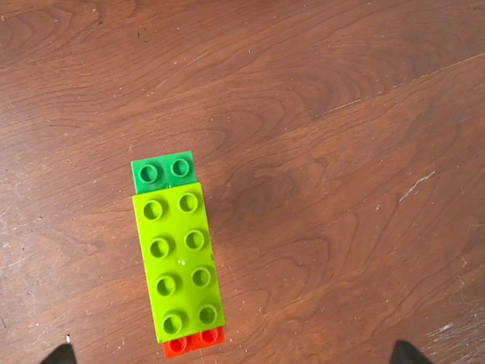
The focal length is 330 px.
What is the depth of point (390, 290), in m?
0.342
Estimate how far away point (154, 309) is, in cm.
14.8
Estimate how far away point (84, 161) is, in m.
0.287
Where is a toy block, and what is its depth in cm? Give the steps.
Location: (183, 262)
Opposite edges: (142, 261), (211, 248)
Span in the image = √((211 − 142)² + (261 − 248)²) = 70 px
Actual span ≈ 3.1 cm
Distance = focal length × actual span ÷ span in the image = 330 × 3.1 ÷ 70 = 14.6 cm
